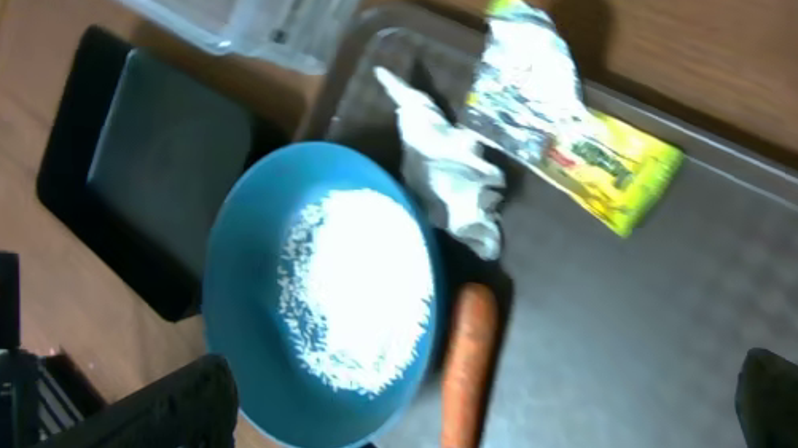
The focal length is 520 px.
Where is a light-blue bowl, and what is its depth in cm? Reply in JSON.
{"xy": [322, 421], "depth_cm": 35.5}
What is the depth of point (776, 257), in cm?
26.4
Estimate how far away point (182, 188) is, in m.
0.469
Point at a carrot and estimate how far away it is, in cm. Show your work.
Pixel: (473, 322)
Endpoints: (444, 383), (483, 389)
Span in the image = √((483 - 444)² + (389 - 383)²) = 39 px
Actual span ≈ 2.4 cm
Distance from the camera = focal length × actual span / span in the image = 520 × 2.4 / 39 = 32.0 cm
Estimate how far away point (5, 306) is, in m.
0.320
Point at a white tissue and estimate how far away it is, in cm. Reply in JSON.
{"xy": [453, 177], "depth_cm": 31.9}
